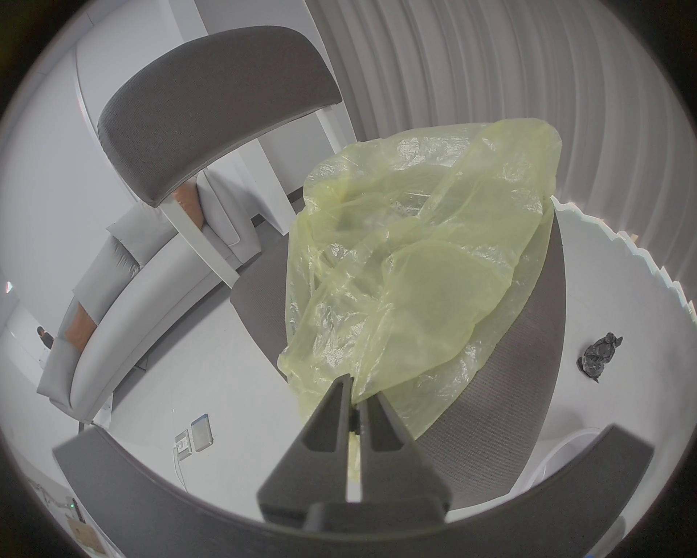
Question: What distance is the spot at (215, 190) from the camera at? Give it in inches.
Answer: 27.4 in

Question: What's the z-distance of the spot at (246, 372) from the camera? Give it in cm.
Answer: 64.7 cm

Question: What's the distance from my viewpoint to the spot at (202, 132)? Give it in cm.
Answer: 15.7 cm

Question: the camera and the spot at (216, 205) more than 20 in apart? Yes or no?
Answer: Yes

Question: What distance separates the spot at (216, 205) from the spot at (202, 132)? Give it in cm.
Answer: 73.0 cm

